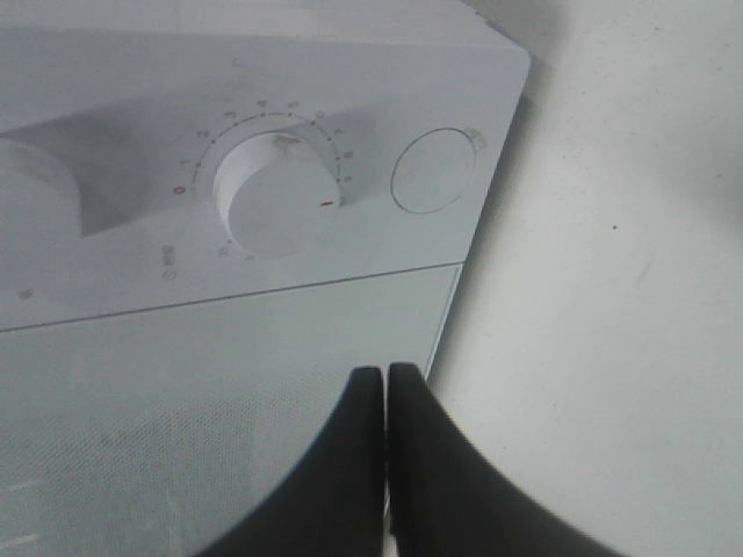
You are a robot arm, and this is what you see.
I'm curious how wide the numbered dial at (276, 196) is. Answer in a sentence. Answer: It measures about 3.4 centimeters.
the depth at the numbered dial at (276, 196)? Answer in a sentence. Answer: The depth is 17.3 centimeters.
